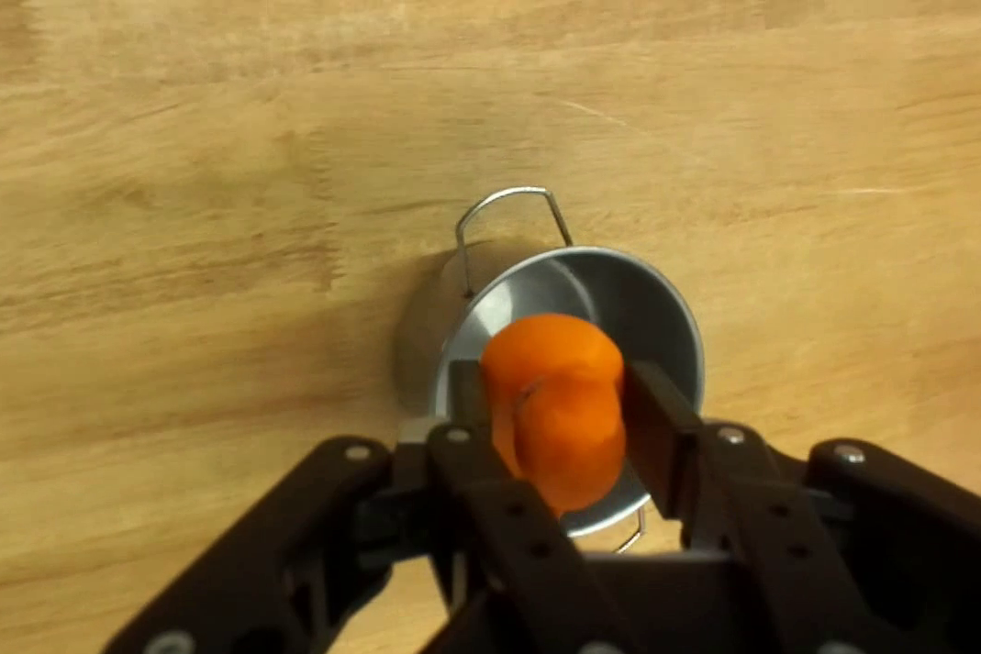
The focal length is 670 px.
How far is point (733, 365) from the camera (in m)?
0.311
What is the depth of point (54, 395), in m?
0.241
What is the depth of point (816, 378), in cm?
32.5
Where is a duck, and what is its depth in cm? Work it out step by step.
Location: (570, 431)
Endpoints: (543, 314), (575, 511)
Span in the image = √((575 - 543)² + (511 - 314)²) = 200 px
Physical span ≈ 4.7 cm
Distance = focal length × physical span / span in the image = 670 × 4.7 / 200 = 15.7 cm
